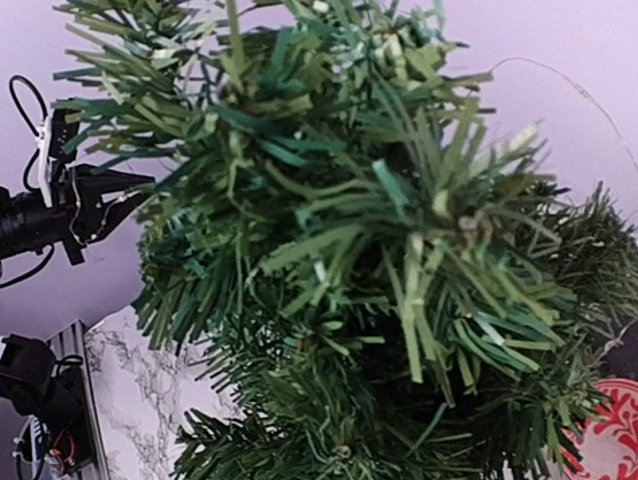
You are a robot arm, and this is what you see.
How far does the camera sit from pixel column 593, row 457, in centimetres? 33.9 centimetres
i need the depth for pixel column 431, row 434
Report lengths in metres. 0.108 metres
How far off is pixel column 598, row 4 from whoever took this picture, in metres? 0.415 metres
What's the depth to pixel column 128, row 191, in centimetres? 42.6 centimetres
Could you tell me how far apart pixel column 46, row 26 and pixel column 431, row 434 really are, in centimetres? 69.8 centimetres
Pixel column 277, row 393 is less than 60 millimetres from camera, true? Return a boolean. false
